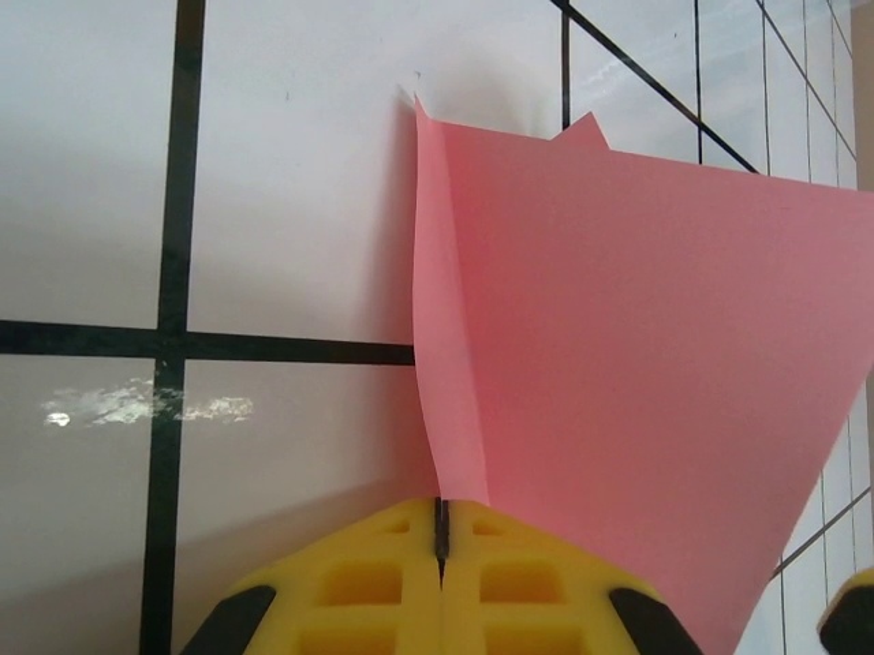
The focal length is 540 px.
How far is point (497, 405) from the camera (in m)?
0.11
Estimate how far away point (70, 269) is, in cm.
6.7
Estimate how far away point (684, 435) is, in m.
0.11
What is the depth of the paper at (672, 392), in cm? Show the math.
Physical size ≈ 8.3 cm
Endpoints: (415, 322), (833, 437)
Size in the image = √((833 − 415)² + (437 − 322)²) = 434 px
Depth = focal length × physical size ÷ size in the image = 540 × 8.3 ÷ 434 = 10.3 cm
